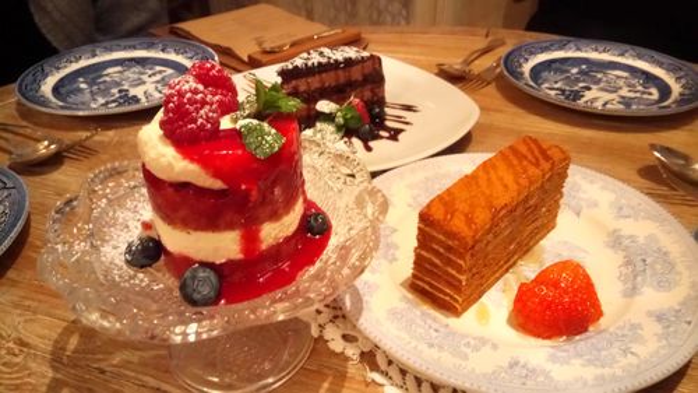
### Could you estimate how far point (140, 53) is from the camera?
Roughly 82.5 cm from the viewpoint.

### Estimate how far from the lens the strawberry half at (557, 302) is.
That's 50.0 cm.

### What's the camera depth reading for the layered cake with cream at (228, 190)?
I'd say 47.2 cm.

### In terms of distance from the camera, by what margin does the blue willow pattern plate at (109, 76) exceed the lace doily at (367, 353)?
28.8 cm.

